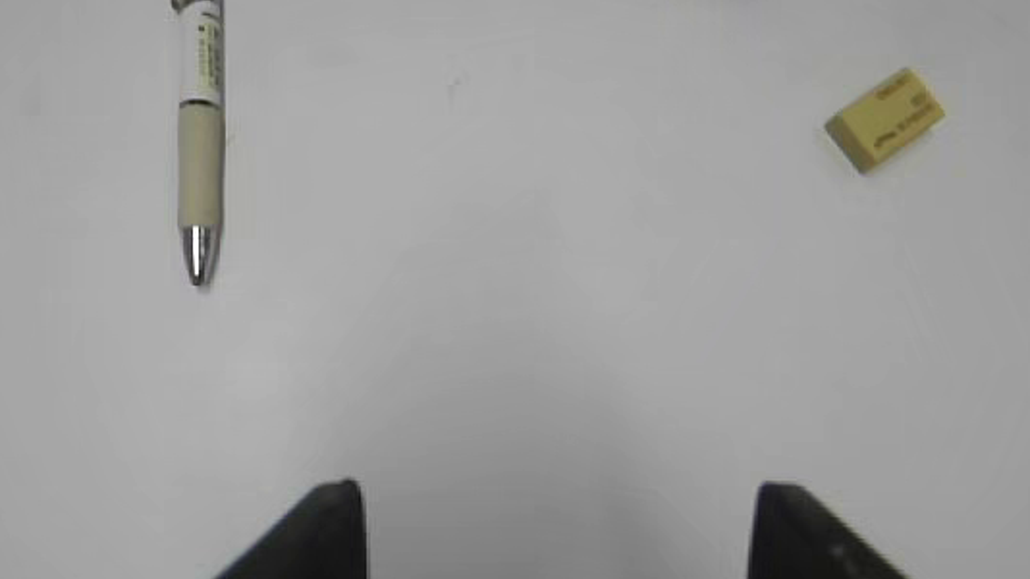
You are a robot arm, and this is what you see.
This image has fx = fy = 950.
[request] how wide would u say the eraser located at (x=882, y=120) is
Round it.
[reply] 1 in.
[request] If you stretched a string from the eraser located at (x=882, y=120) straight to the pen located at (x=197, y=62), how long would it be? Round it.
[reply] 9 in.
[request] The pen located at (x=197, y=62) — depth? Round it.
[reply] 11 in.
